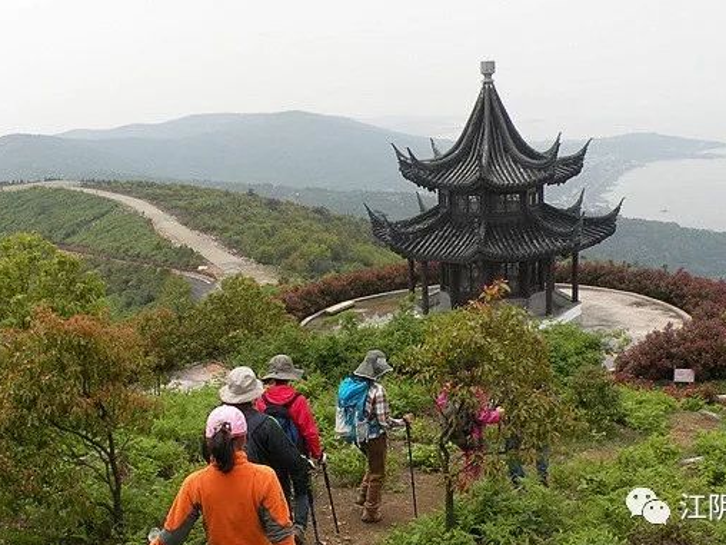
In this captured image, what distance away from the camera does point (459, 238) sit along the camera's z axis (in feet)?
74.1

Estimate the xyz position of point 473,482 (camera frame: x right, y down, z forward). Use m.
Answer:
(1.12, 2.13, 8.39)

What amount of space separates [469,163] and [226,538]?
19.0m

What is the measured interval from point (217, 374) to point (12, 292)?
462 cm

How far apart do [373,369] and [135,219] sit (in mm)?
63101

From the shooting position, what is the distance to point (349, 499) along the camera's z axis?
32.0 feet

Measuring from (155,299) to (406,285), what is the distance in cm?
1944

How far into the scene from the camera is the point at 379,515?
908 cm

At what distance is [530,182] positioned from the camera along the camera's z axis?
2196 centimetres

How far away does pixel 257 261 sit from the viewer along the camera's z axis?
54.3 meters

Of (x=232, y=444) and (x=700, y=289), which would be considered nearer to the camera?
(x=232, y=444)

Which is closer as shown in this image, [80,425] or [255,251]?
[80,425]

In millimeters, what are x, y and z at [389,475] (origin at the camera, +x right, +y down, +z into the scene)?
(332, 2580, 10430)

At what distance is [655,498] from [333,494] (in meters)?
3.65

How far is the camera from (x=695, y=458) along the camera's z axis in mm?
10975

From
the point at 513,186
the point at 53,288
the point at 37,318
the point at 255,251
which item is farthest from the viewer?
the point at 255,251

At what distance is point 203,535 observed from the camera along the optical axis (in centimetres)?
826

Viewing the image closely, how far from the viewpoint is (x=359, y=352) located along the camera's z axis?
16.8m

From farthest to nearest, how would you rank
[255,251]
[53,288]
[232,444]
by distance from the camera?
1. [255,251]
2. [53,288]
3. [232,444]

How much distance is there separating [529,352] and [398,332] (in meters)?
9.93

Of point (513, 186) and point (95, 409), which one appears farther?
point (513, 186)

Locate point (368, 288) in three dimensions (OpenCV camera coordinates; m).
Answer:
(0.16, 0.54, 28.26)

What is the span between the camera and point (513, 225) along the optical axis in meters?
22.9
